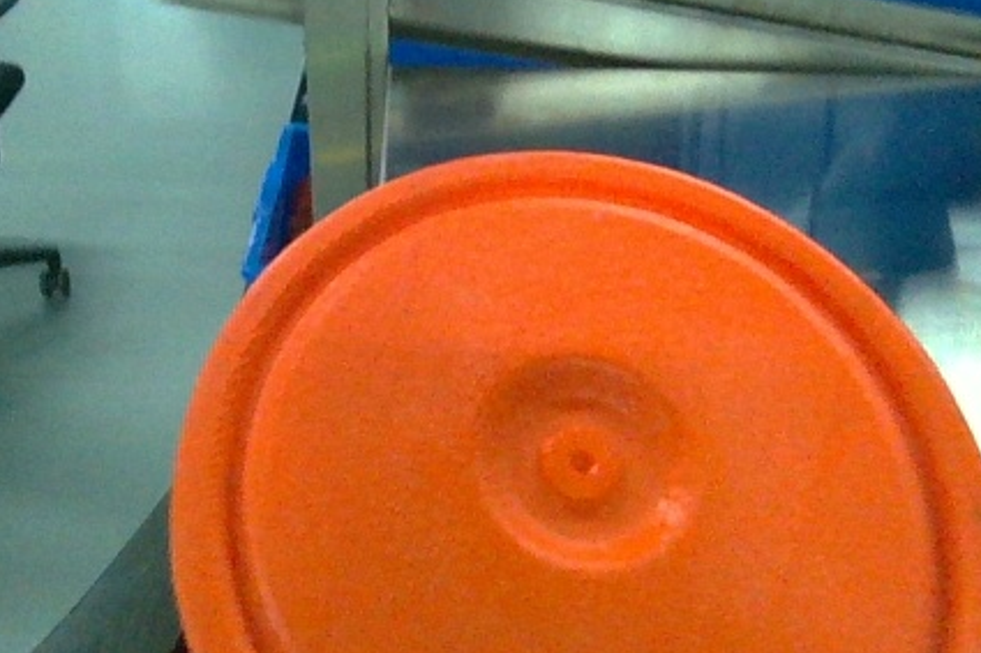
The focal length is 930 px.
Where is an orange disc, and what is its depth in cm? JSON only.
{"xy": [564, 455], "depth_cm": 6.6}
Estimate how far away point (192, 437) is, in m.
0.065
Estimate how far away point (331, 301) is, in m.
0.067
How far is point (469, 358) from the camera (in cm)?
6.7
